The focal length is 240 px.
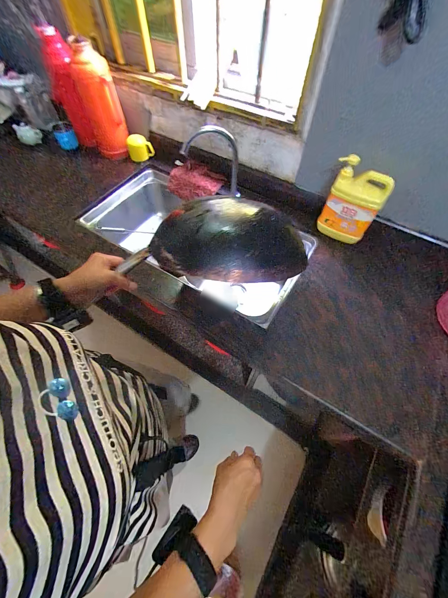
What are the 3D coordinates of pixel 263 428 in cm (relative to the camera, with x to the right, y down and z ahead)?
(19.6, 64.5, 121.1)

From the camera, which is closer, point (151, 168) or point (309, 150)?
point (309, 150)

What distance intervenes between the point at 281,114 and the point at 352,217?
0.376 m

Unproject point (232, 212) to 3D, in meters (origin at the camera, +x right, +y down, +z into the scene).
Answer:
(0.017, -0.166, 0.468)

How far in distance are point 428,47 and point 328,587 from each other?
5.038 feet

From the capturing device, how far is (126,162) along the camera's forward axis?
0.989m

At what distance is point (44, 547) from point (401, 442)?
0.636 meters

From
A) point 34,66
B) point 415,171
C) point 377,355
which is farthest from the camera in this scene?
point 34,66

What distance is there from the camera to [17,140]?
1.038 m

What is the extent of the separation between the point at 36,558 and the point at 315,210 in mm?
947

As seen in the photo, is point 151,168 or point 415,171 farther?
point 151,168

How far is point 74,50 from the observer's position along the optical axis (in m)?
0.781

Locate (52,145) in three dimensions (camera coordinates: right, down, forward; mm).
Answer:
(-725, -648, 1029)

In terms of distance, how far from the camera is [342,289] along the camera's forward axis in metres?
0.713

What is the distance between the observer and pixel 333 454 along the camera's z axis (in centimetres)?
104.3

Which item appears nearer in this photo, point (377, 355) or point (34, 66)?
point (377, 355)

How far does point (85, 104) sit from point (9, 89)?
0.395 m

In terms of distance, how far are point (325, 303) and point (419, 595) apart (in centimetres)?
58.1

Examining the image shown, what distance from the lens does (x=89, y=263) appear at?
47.2cm

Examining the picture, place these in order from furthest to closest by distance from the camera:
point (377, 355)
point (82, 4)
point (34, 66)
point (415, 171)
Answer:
1. point (34, 66)
2. point (82, 4)
3. point (415, 171)
4. point (377, 355)

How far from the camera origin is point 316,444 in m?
1.095

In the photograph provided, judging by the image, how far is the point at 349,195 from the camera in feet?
2.291

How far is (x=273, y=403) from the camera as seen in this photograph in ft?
3.970
